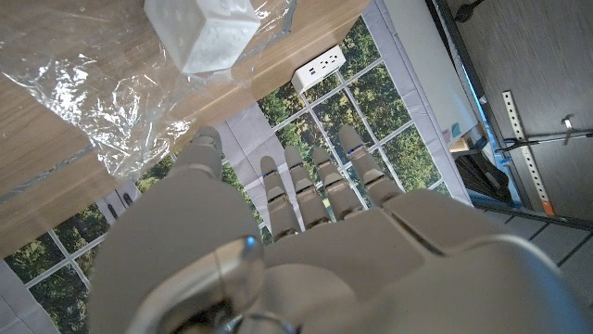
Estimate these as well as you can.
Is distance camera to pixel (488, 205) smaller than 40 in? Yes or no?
no
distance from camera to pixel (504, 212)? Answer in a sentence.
In camera coordinates, pixel (504, 212) has a depth of 66.3 in.
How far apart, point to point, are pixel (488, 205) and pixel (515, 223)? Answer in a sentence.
Going straight from pixel (488, 205) to pixel (515, 223) covers 7.6 in.
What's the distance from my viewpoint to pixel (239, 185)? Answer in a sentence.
The camera is separated from pixel (239, 185) by 22.8 in.
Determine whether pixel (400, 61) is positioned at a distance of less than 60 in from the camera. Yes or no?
yes
